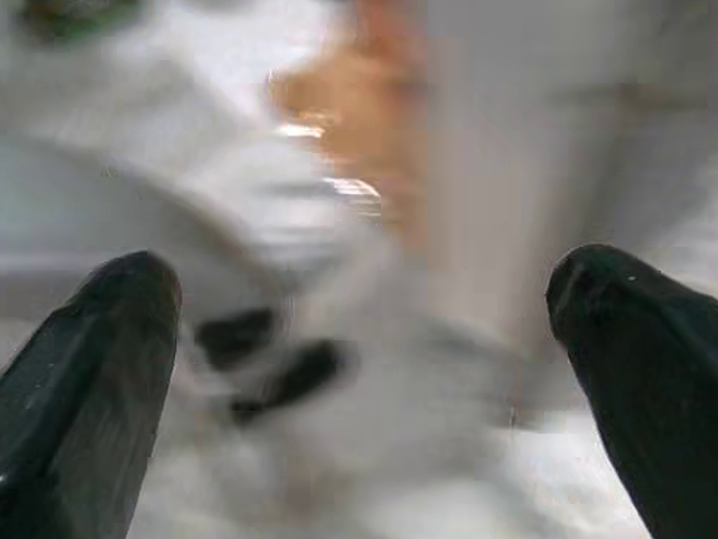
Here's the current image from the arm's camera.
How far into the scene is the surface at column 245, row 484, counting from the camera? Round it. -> around 82 centimetres
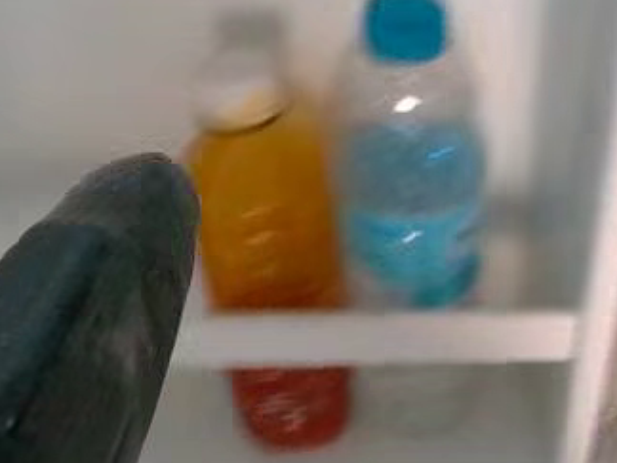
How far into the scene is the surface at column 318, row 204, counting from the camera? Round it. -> around 30 centimetres
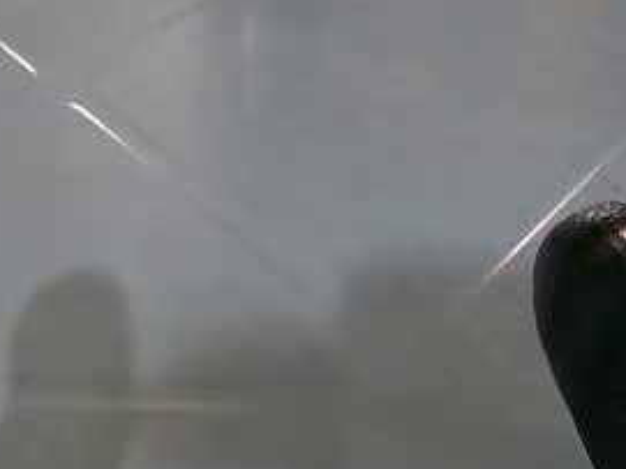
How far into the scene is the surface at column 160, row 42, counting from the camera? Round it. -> around 25 centimetres
